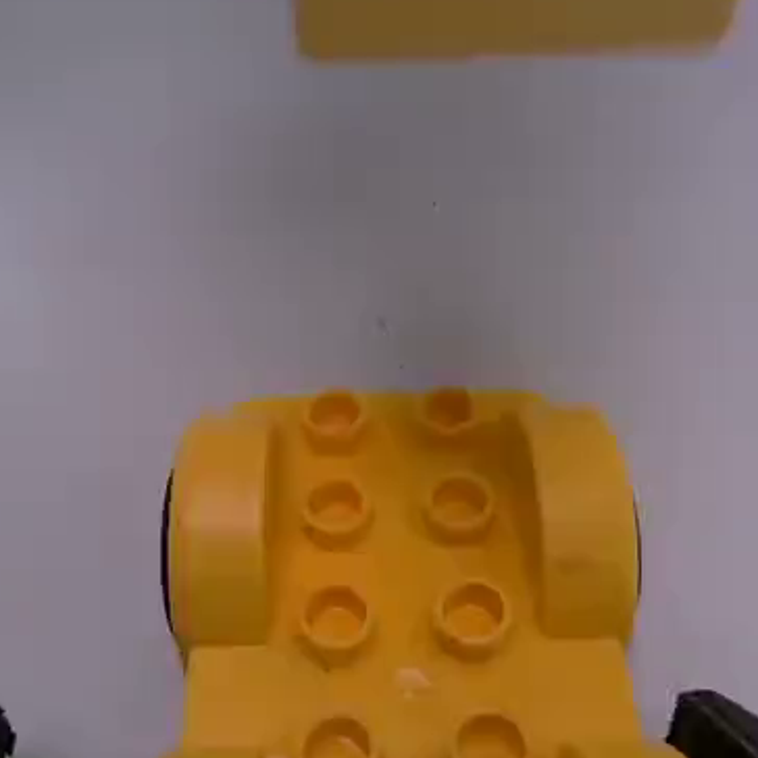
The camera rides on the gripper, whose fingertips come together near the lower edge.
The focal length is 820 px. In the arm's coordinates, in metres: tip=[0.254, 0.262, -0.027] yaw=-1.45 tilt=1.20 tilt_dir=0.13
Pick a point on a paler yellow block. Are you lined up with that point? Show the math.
Paler yellow block: pixel (413, 756)
Going straight down, the gripper lands at: (341, 744)
Error right in the image ≈ 0.009 m
Error up in the image ≈ -0.004 m
Image right, in the arm's axes = (cos(yaw), sin(yaw)) = (cos(-1.45), sin(-1.45)) = (0.121, -0.993)
Image up, in the arm's axes = (-sin(yaw), cos(yaw)) = (0.993, 0.121)
Move = error right × image right + error up × image up = 0.009 × (0.121, -0.993) + (-0.004) × (0.993, 0.121) = (-0.003, -0.009) m
New position = tip + move = (0.254, 0.262) + (-0.003, -0.009) = (0.251, 0.253) m
Distance to move = √((-0.003)² + (-0.009)²) = 0.009 m
Lined up (within 0.02 m)? 0.009 < 0.02, so yes
